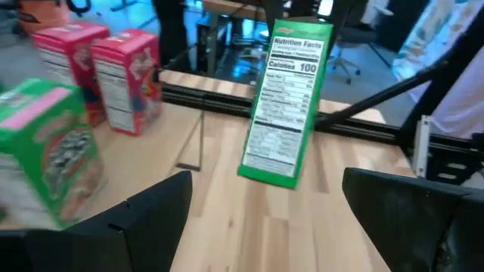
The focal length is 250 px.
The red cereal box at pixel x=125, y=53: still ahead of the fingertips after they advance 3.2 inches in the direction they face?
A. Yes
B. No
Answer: A. Yes
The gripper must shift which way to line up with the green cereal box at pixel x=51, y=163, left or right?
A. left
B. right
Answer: A. left
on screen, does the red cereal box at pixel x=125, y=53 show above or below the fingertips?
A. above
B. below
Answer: A. above
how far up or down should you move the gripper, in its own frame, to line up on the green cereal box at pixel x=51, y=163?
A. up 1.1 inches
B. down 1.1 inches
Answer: B. down 1.1 inches
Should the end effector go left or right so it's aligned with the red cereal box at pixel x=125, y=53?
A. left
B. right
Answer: A. left
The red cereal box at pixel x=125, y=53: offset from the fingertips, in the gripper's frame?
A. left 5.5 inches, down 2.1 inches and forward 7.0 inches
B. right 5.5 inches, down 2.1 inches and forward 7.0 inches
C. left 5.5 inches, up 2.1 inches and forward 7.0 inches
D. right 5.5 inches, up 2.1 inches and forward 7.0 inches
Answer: C. left 5.5 inches, up 2.1 inches and forward 7.0 inches
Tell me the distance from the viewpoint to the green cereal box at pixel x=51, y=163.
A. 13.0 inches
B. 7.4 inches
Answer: B. 7.4 inches
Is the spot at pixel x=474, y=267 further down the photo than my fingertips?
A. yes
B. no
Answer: A. yes
